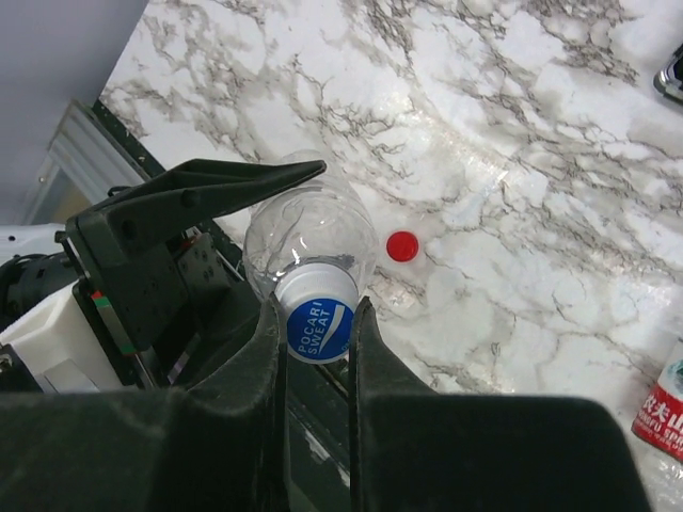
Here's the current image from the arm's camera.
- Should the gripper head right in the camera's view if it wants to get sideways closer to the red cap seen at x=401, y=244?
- yes
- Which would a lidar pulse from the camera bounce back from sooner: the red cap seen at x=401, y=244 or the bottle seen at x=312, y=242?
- the bottle
